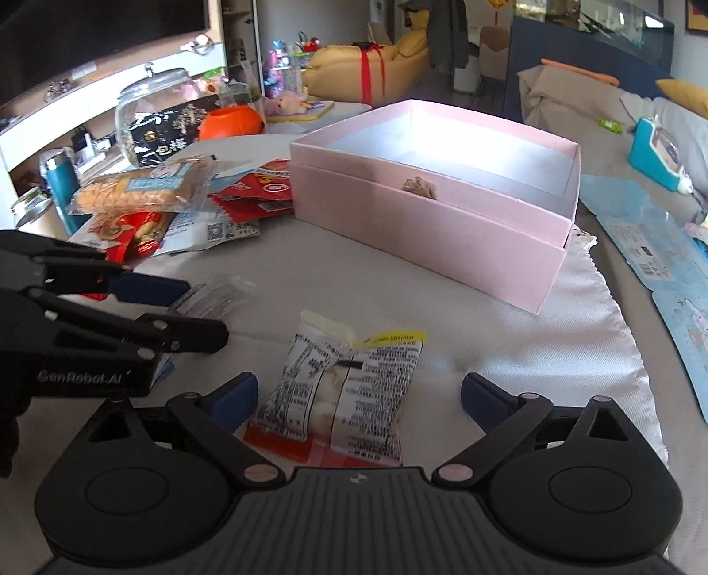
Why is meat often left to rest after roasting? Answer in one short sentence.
Resting helps the meat keep its juices when it is cut.
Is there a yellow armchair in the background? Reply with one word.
Yes
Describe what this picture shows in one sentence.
A black gripper reaches toward a small printed snack packet on a cloth-covered table, with an open pink box and other packaged snacks behind it in a living room.
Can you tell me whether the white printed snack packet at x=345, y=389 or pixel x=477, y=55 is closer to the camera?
The white printed snack packet at x=345, y=389
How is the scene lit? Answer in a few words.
Soft, fairly even indoor light
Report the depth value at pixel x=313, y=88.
155.0cm
